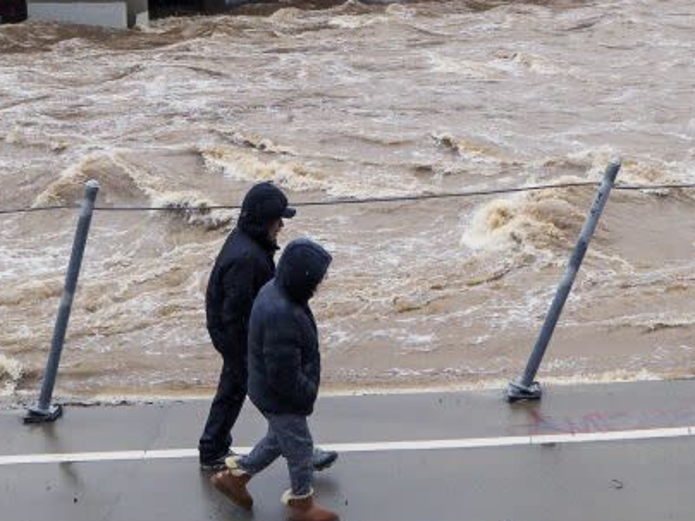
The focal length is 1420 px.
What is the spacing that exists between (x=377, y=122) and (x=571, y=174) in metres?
5.85

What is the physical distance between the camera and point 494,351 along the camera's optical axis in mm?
10975

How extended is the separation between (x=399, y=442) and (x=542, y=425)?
0.76 meters

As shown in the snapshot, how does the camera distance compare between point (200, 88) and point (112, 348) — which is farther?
point (200, 88)

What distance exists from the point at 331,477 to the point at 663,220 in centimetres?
959

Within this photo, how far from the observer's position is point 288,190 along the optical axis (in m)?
18.7

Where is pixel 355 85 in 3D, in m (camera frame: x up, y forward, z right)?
(3.62, 29.17, 0.16)

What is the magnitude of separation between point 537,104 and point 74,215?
1171 cm

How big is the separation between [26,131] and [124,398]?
15.6m

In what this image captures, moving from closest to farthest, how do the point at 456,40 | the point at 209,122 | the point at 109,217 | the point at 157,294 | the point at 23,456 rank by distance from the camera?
the point at 23,456 → the point at 157,294 → the point at 109,217 → the point at 209,122 → the point at 456,40

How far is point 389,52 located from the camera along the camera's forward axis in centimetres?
3503

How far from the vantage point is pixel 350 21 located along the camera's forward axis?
138 feet

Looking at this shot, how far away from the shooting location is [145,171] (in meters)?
19.4

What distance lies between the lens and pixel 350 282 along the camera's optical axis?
1336 cm

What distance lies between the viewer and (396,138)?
22374 mm

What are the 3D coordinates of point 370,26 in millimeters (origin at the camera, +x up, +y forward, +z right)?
(6728, 40617, 673)

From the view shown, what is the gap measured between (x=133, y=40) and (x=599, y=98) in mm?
15617

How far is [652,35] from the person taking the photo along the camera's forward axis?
37.5 meters

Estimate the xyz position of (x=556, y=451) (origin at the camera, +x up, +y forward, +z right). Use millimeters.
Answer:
(-927, 7043, 1016)

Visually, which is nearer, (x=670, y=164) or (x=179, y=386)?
(x=179, y=386)

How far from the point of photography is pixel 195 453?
7.16m

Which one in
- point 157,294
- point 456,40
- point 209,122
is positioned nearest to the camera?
point 157,294

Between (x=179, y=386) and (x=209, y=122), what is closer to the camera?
(x=179, y=386)
